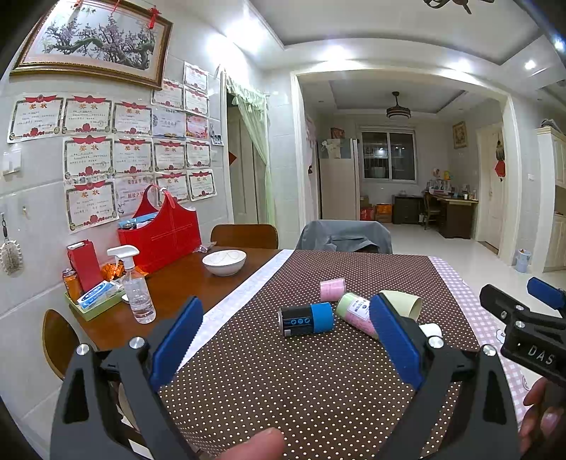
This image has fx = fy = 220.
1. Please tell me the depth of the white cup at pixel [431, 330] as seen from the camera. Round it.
About 13 in
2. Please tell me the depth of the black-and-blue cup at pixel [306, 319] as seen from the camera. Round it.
About 17 in
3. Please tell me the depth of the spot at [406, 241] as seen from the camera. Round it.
About 126 in
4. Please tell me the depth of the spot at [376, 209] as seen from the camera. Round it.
About 181 in
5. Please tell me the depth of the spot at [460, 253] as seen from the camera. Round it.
About 96 in
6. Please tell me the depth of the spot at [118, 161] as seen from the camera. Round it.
About 30 in
